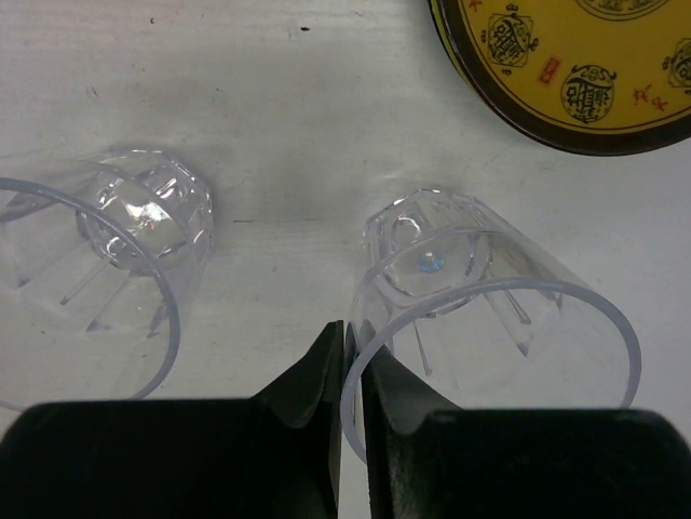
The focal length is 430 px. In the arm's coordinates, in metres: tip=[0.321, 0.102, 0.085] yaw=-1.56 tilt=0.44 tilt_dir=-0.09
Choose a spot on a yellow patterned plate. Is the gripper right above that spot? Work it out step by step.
Yellow patterned plate: at (588, 76)
Where the gripper would land: (344, 239)
Gap right in the picture ≈ 0.099 m
Gap up in the picture ≈ 0.078 m
Picture right, in the arm's axes = (cos(yaw), sin(yaw)) = (cos(-1.56), sin(-1.56)) = (0.011, -1.000)
Picture up, in the arm's axes = (-sin(yaw), cos(yaw)) = (1.000, 0.011)
Move = gap right × picture right + gap up × picture up = 0.099 × (0.011, -1.000) + 0.078 × (1.000, 0.011) = (0.079, -0.098) m
Target = tip + move = (0.321, 0.102) + (0.079, -0.098) = (0.400, 0.004) m
Length of the move = √(0.079² + (-0.098)²) = 0.126 m
Lined up (within 0.02 m)? 0.126 ≥ 0.02, so no
